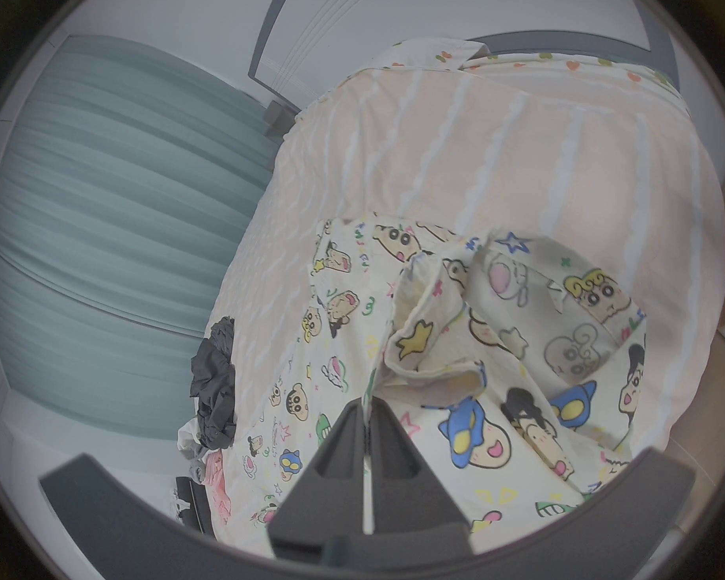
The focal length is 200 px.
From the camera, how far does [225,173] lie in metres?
1.076

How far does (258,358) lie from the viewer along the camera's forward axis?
0.411 meters

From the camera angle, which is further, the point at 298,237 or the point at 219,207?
the point at 219,207

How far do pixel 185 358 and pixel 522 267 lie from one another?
207.3 centimetres

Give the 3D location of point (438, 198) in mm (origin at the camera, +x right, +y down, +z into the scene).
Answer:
(85, -102, 210)

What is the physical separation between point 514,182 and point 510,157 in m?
0.034

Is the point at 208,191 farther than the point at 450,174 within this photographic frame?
Yes

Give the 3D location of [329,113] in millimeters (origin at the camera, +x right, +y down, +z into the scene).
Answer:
(-61, -336, 312)

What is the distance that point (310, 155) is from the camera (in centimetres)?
39.3

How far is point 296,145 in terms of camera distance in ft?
1.534

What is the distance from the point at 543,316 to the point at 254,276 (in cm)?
69.0

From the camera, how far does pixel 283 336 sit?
360 mm

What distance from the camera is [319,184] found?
405 millimetres

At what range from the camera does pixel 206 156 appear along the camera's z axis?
38.01 inches

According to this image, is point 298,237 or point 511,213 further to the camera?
point 298,237

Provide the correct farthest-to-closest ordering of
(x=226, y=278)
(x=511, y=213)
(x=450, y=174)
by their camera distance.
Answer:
(x=226, y=278) → (x=450, y=174) → (x=511, y=213)

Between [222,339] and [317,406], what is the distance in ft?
1.813

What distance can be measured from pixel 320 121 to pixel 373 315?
0.412 meters

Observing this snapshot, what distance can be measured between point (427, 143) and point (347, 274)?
0.661 feet

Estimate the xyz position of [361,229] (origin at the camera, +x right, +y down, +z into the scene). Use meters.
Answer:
(-0.001, -0.064, 0.212)

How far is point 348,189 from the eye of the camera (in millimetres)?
309

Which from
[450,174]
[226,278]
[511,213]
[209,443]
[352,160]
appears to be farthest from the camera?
[226,278]

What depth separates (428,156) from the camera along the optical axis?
225 mm
